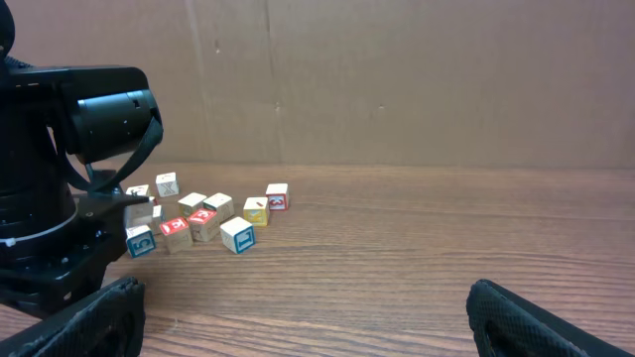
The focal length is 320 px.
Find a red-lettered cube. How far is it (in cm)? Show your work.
Position in the image: (203, 219)
Opposite edges: (200, 209), (209, 240)
Span in pixels = √((209 − 200)² + (240 − 209)²) = 32 px
Actual span ≈ 4.4 cm
Depth = focal length × actual span ÷ span in pixels = 320 × 4.4 ÷ 32 = 44.0 cm
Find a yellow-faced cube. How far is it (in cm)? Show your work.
Position in the image: (190, 203)
Opposite edges: (180, 210), (205, 195)
Span in pixels = √((205 − 180)² + (210 − 195)²) = 29 px
Actual span ≈ 4.0 cm
Depth = focal length × actual span ÷ span in pixels = 320 × 4.0 ÷ 29 = 44.1 cm
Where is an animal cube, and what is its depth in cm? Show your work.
Position in the image: (236, 229)
Opposite edges: (231, 220), (245, 249)
Span in pixels = √((245 − 231)² + (249 − 220)²) = 32 px
Actual span ≈ 4.0 cm
Depth = focal length × actual span ÷ span in pixels = 320 × 4.0 ÷ 32 = 40.0 cm
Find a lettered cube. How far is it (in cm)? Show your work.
Position in the image: (256, 203)
Opposite edges: (256, 197), (256, 225)
Span in pixels = 225 − 197 = 28 px
Actual span ≈ 3.9 cm
Depth = focal length × actual span ÷ span in pixels = 320 × 3.9 ÷ 28 = 44.6 cm
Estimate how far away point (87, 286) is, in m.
0.259
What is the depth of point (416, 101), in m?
0.563
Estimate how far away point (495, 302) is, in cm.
8.3
